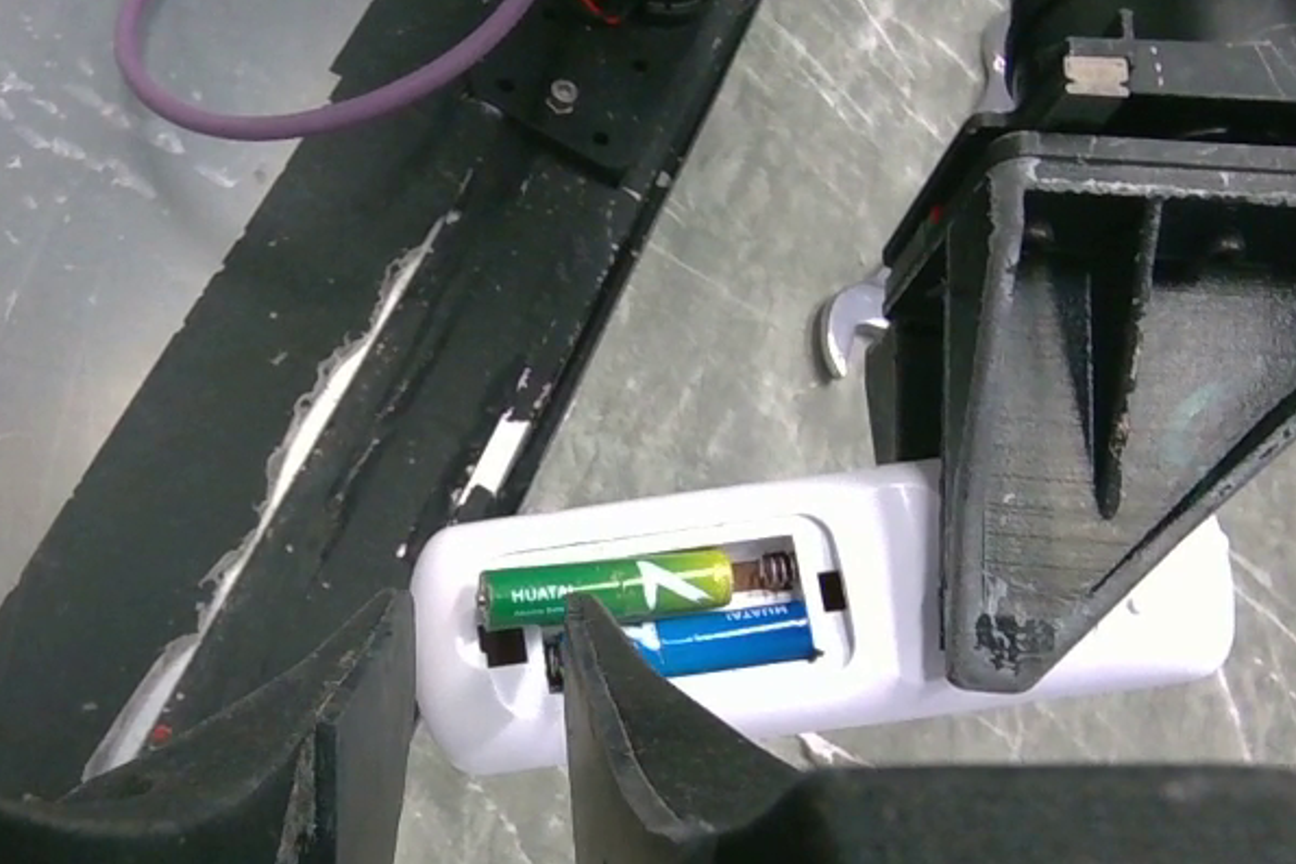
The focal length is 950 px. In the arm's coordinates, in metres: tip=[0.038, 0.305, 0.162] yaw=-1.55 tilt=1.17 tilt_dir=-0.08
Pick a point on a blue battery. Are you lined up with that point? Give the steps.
Blue battery: at (735, 636)
Spot straight below the gripper: (472, 626)
Offset right in the image ≈ 0.043 m
Offset up in the image ≈ -0.002 m
Image right, in the arm's axes = (cos(yaw), sin(yaw)) = (cos(-1.55), sin(-1.55)) = (0.021, -1.000)
Image up, in the arm's axes = (-sin(yaw), cos(yaw)) = (1.000, 0.021)
Move = offset right × image right + offset up × image up = 0.043 × (0.021, -1.000) + (-0.002) × (1.000, 0.021) = (-0.001, -0.043) m
New position = tip + move = (0.038, 0.305) + (-0.001, -0.043) = (0.037, 0.262) m
Distance to move = √((-0.001)² + (-0.043)²) = 0.043 m
Lined up (within 0.02 m)? 0.043 ≥ 0.02, so no
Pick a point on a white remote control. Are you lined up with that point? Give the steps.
White remote control: at (887, 634)
Spot straight below the gripper: (472, 626)
Offset right in the image ≈ 0.066 m
Offset up in the image ≈ -0.002 m
Image right, in the arm's axes = (cos(yaw), sin(yaw)) = (cos(-1.55), sin(-1.55)) = (0.021, -1.000)
Image up, in the arm's axes = (-sin(yaw), cos(yaw)) = (1.000, 0.021)
Move = offset right × image right + offset up × image up = 0.066 × (0.021, -1.000) + (-0.002) × (1.000, 0.021) = (-0.001, -0.066) m
New position = tip + move = (0.038, 0.305) + (-0.001, -0.066) = (0.037, 0.239) m
Distance to move = √((-0.001)² + (-0.066)²) = 0.066 m
Lined up (within 0.02 m)? 0.066 ≥ 0.02, so no
